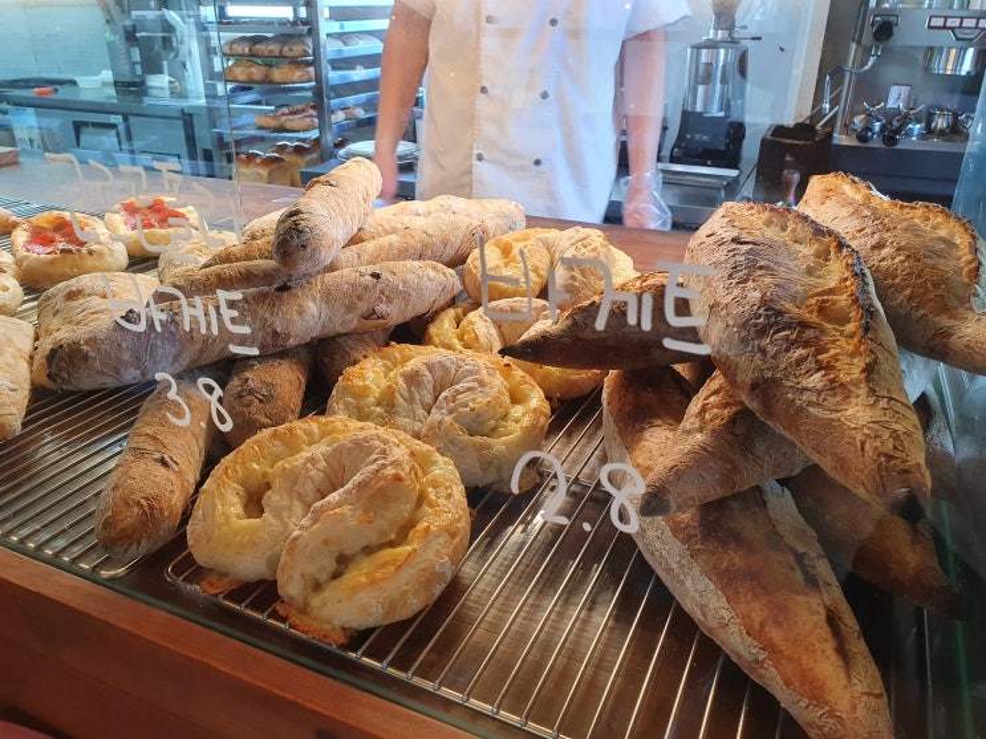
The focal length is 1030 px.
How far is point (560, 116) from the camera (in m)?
0.938
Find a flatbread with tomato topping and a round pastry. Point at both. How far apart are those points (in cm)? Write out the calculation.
Flatbread with tomato topping: pixel (64, 248), depth ≈ 99.4 cm
Round pastry: pixel (333, 523), depth ≈ 60.7 cm
Gap across the image ≈ 38.2 cm
Depth gap = 99.4 - 60.7 = 38.7 cm
Total distance = sqrt(gap across the image^2 + depth gap^2) = sqrt(38.2^2 + 38.7^2) = 54.4 cm
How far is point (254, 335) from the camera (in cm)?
74.9
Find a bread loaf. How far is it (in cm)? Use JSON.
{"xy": [250, 313], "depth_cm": 74.8}
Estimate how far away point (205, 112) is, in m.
0.933
